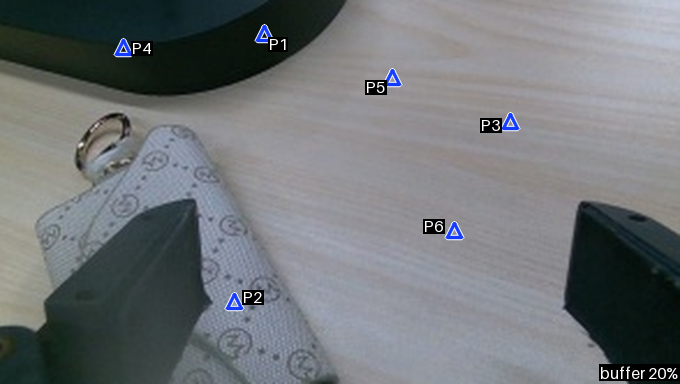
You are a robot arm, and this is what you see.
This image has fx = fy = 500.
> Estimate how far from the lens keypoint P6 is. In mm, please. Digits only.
164
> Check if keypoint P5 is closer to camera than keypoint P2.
No.
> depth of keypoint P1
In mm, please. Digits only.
206
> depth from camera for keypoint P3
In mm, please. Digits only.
183
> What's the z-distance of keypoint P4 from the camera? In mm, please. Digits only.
201
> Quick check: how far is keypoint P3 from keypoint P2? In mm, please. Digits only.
117
